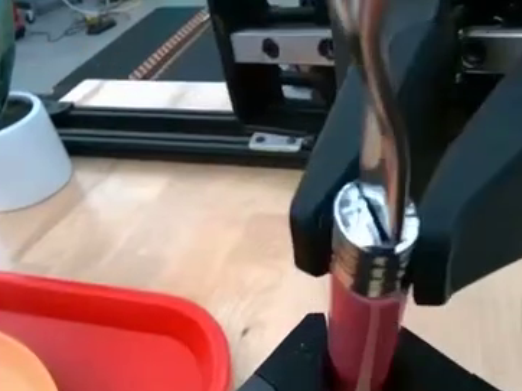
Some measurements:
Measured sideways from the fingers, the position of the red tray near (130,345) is 5 inches to the left.
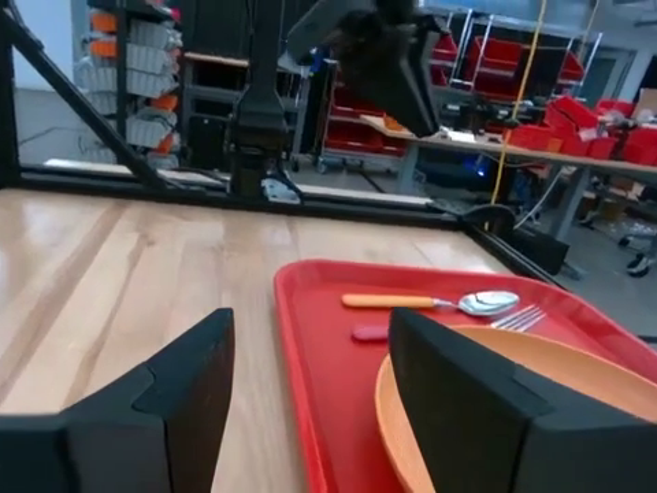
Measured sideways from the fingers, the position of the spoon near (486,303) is 9 inches to the right.
